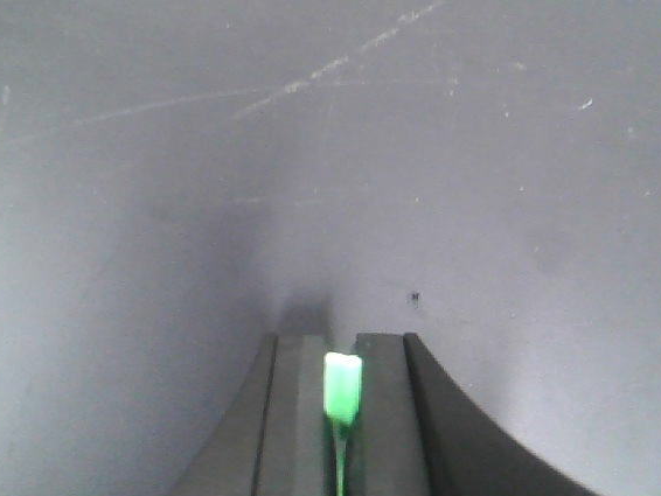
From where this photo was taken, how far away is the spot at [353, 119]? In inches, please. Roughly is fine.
8 inches
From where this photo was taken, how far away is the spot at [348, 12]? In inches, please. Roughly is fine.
8 inches
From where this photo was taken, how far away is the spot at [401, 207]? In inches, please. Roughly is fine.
8 inches
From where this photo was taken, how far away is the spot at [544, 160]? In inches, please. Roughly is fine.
8 inches
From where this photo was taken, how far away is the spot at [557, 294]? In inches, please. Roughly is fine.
8 inches
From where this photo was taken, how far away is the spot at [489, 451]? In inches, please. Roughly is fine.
3 inches
